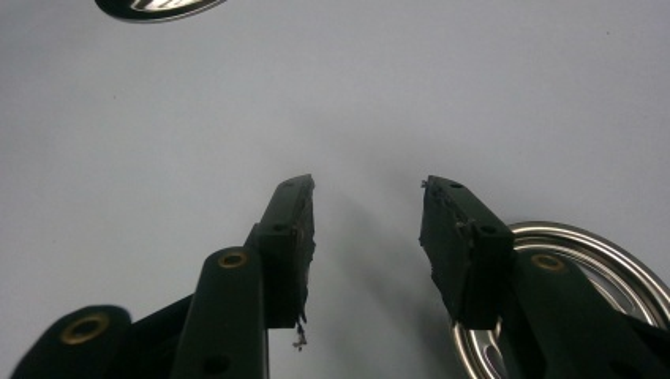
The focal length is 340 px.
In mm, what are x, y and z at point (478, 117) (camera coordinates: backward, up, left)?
(-169, 35, -71)

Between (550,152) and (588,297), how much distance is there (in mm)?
114

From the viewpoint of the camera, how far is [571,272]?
6.7 cm

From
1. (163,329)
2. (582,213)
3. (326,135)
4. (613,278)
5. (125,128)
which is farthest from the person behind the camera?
(125,128)

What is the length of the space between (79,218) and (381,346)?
15.8 cm

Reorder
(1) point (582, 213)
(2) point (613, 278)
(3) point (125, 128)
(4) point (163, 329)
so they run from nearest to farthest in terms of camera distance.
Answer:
(4) point (163, 329), (2) point (613, 278), (1) point (582, 213), (3) point (125, 128)

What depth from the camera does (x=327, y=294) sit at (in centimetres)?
13.9

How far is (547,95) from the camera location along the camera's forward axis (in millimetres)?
169

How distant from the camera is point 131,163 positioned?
0.603 feet

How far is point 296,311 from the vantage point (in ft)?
0.252

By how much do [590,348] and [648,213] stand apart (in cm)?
12.5

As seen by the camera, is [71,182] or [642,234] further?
[71,182]

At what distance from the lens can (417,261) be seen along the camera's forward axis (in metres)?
0.140

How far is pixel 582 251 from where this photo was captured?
0.123 meters

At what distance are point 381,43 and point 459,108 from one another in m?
0.064

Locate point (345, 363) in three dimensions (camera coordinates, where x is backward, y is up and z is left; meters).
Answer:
(-0.126, -0.065, -0.004)

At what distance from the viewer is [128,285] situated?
152 millimetres

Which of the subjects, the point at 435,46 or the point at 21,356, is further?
the point at 435,46

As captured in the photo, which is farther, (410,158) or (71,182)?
(71,182)

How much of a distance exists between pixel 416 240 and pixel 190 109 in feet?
0.474

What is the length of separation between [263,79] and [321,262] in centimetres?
11.5

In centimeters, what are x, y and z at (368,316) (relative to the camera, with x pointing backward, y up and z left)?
(-13.3, -5.0, -1.3)

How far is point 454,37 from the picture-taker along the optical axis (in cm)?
19.6
